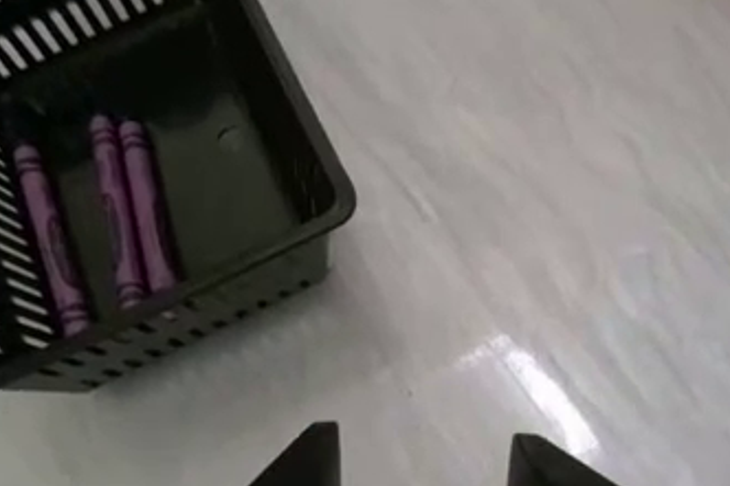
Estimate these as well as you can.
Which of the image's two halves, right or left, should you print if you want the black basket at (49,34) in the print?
left
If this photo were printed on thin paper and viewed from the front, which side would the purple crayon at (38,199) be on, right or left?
left
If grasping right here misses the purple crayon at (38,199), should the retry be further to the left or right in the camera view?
left
